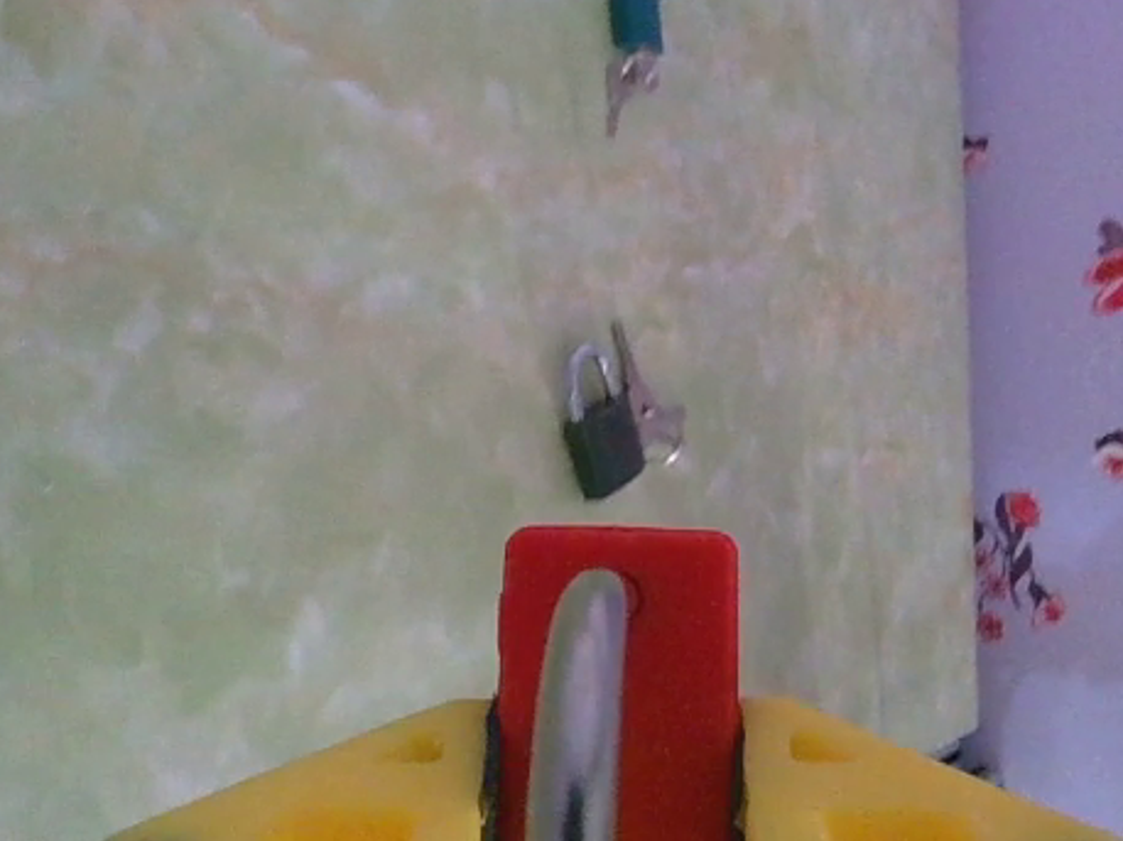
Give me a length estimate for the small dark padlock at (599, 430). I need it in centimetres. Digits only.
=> 4.9
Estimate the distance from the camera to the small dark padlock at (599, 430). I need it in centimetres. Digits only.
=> 32.9
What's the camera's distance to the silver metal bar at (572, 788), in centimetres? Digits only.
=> 6.6
